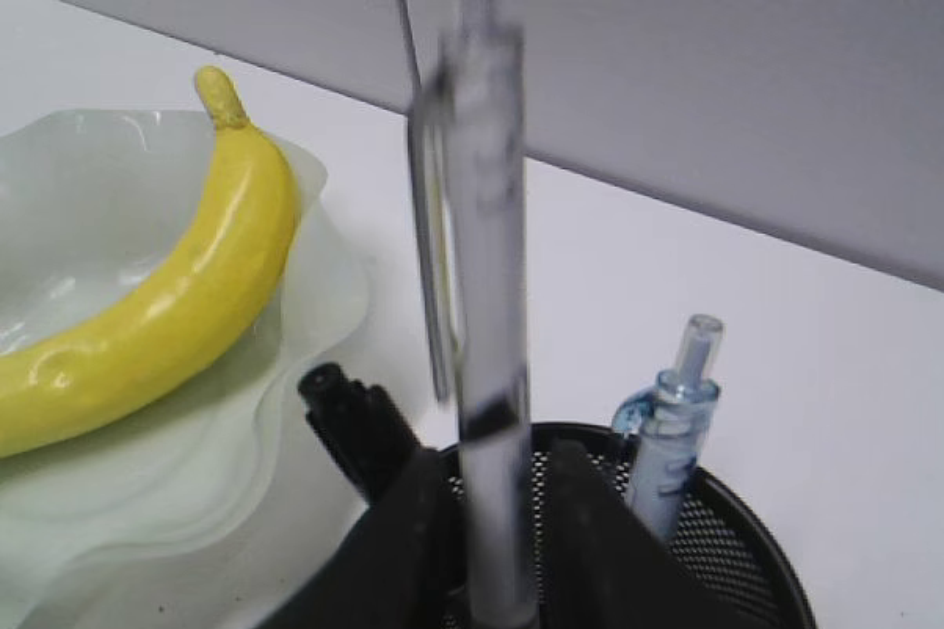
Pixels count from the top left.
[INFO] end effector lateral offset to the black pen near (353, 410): 2.3 centimetres to the left
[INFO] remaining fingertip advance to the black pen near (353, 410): 1.2 centimetres
